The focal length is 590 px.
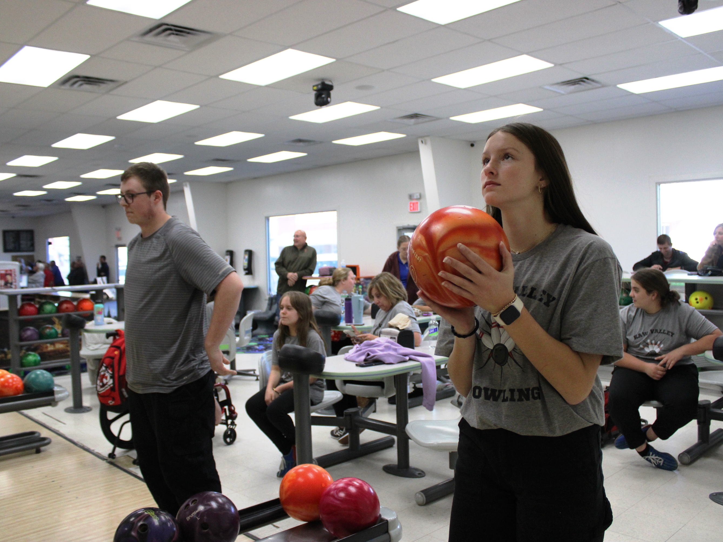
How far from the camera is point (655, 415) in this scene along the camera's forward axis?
5.01m

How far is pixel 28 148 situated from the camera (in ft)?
30.0

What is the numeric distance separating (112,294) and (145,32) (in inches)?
528

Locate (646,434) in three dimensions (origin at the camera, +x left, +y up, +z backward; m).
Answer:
(-1.85, -1.06, -3.80)

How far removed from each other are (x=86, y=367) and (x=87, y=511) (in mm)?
5552

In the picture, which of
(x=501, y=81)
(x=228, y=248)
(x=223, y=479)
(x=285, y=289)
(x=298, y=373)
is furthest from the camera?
(x=228, y=248)

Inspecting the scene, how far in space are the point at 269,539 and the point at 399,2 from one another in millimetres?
3695

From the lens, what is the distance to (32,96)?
247 inches

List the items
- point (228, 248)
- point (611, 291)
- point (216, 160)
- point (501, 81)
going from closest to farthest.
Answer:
point (611, 291) < point (501, 81) < point (216, 160) < point (228, 248)

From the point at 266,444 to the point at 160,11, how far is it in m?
3.24

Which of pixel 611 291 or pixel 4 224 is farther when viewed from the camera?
pixel 4 224

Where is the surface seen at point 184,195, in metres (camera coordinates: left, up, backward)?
(4.36, 1.87, -14.67)

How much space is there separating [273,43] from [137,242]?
3068mm

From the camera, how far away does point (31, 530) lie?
306 centimetres

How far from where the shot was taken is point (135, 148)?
31.2ft

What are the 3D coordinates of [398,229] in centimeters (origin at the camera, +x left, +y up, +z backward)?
(-65, 73, -1045)

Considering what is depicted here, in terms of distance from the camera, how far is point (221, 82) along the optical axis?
590 cm

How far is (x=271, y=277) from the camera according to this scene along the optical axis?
1333 cm

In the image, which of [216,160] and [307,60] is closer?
[307,60]

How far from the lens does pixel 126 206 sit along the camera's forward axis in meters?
2.31

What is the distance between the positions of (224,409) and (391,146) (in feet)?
20.8

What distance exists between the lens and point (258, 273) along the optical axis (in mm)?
13587

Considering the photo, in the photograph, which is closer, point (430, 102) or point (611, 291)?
point (611, 291)
